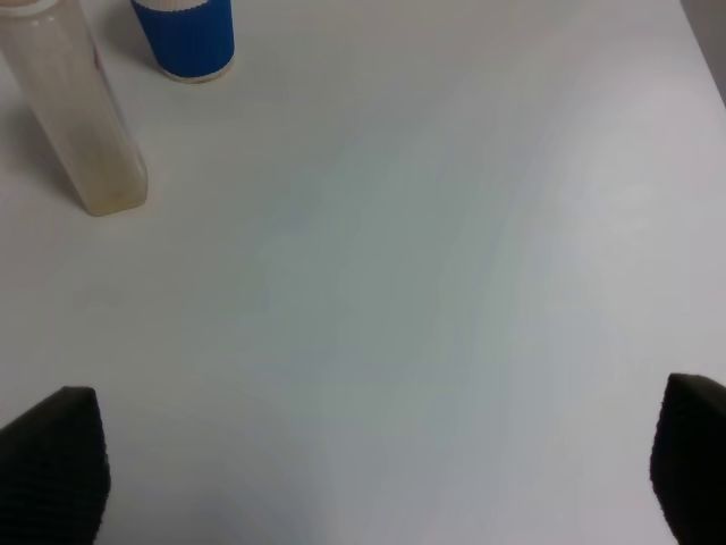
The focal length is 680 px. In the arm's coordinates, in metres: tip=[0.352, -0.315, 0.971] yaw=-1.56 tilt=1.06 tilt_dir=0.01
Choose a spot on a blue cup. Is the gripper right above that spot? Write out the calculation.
Blue cup: pixel (183, 33)
Spot straight below the gripper: below the picture
Error right in the picture ~ -0.119 m
Error up in the picture ~ 0.361 m
Picture right, in the arm's axes = (cos(yaw), sin(yaw)) = (cos(-1.56), sin(-1.56)) = (0.011, -1.000)
Picture up, in the arm's axes = (-sin(yaw), cos(yaw)) = (1.000, 0.011)
Move = error right * picture right + error up * picture up = -0.119 * (0.011, -1.000) + 0.361 * (1.000, 0.011) = (0.360, 0.123) m
New position = tip + move = (0.352, -0.315) + (0.360, 0.123) = (0.712, -0.192) m
Length of the move = sqrt(0.360**2 + 0.123**2) = 0.380 m
Lined up (within 0.02 m)? 0.380 >= 0.02, so no
